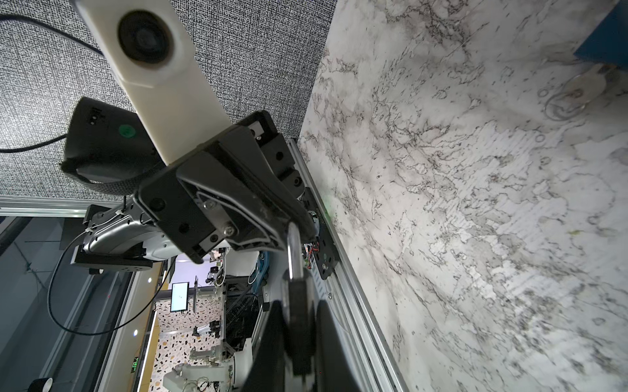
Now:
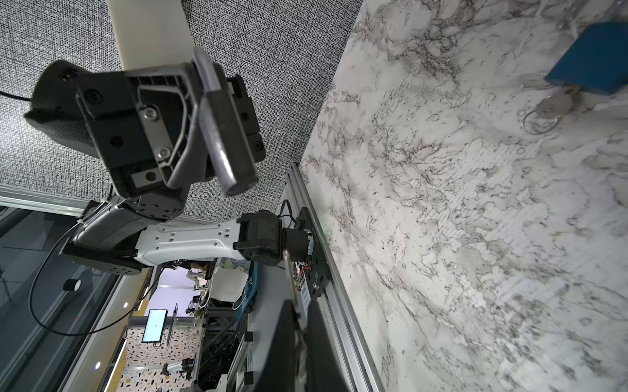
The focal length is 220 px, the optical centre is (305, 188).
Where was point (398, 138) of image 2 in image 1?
[402, 117]
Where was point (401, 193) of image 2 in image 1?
[406, 178]
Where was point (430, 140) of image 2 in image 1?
[437, 121]
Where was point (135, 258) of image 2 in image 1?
[145, 256]
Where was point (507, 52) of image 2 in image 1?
[529, 15]
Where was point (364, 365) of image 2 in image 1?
[376, 340]
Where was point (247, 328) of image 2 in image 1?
[263, 299]
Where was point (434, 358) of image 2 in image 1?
[443, 341]
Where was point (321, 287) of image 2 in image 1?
[330, 267]
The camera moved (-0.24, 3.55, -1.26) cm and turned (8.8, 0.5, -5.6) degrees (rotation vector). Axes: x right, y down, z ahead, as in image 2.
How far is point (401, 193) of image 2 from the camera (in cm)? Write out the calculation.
Same point in image 1: (406, 178)
Lens distortion: small
Corrected for the turn = (406, 178) rotated by (-8.8, -0.5, 5.6) degrees = (403, 222)
Parallax in y = 222 - 193 = 29 px
Pixels from centre = 222 - 188 = 34 px
Depth = (focal length * move down - pixels from centre * move ahead) / parallax = (220 * 3.55 - 34 * (-1.26)) / 29 = (781 - (-42.84)) / 29 = 823.84 / 29 = 28.4 cm
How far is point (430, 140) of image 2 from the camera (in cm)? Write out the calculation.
Same point in image 1: (437, 121)
Lens distortion: small
Corrected for the turn = (437, 121) rotated by (-8.8, -0.5, 5.6) degrees = (435, 169)
Parallax in y = 169 - 140 = 29 px
Pixels from centre = 169 - 188 = -19 px
Depth = (focal length * move down - pixels from centre * move ahead) / parallax = (220 * 3.55 - (-19) * (-1.26)) / 29 = (781 - 23.94) / 29 = 757.06 / 29 = 26.1 cm
